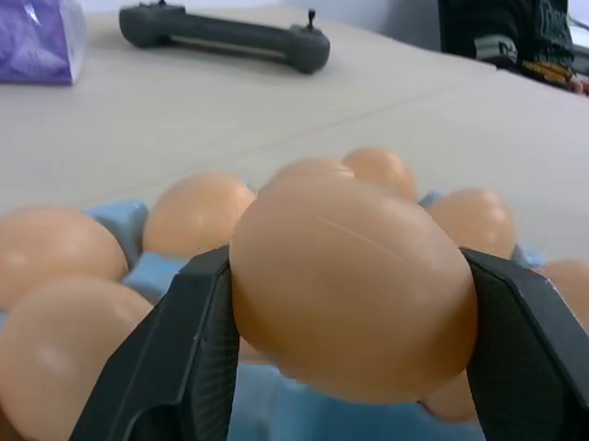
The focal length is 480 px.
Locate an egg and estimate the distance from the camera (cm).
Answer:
(348, 285), 7.9 cm

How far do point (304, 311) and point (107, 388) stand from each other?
32mm

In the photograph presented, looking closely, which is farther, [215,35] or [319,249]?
[215,35]

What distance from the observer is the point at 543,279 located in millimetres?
77

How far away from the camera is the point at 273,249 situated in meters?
0.084

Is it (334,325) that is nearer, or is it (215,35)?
(334,325)

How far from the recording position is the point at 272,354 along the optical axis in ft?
0.287

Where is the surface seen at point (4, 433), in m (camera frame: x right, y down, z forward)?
(-0.067, 0.049, 0.111)

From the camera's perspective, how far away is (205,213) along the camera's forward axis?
6.45 inches

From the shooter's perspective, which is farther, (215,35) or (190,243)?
(215,35)

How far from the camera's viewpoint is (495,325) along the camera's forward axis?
0.078 m

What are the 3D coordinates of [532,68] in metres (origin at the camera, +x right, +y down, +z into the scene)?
(0.541, -0.348, 1.060)

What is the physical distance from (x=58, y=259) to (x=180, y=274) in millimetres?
76

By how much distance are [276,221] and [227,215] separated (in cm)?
8.2

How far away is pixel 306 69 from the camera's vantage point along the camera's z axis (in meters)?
0.516

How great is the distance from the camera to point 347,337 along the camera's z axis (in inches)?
3.11

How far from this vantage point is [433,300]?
7.9cm
